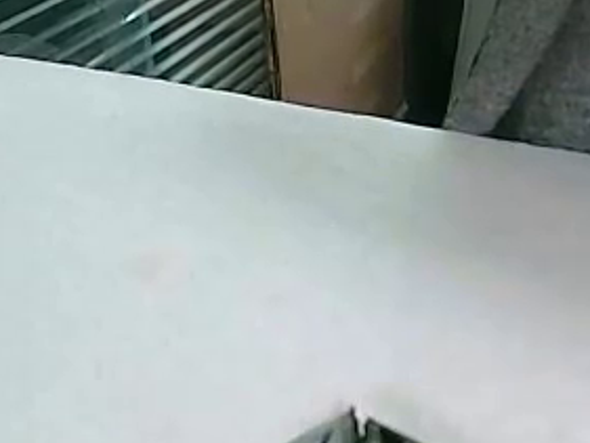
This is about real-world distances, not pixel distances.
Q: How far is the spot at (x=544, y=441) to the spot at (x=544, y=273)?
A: I'd say 9.7 cm.
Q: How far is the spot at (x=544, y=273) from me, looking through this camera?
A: 37.8 cm, roughly.
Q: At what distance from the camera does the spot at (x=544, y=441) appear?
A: About 29.7 cm.
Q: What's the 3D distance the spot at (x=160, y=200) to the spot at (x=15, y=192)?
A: Around 6.5 cm, point to point.
